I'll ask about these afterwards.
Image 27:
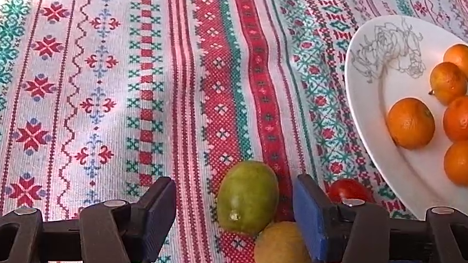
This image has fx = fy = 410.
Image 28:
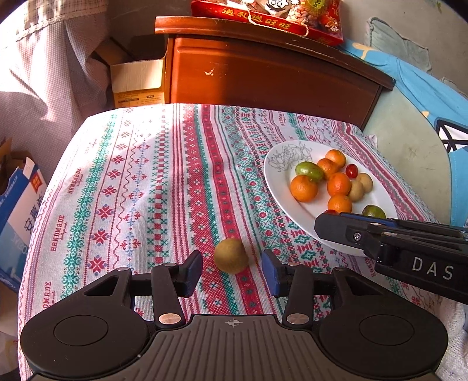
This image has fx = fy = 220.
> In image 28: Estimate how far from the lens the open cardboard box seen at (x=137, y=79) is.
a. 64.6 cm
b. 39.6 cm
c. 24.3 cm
b
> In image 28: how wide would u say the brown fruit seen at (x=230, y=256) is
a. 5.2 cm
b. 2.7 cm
b
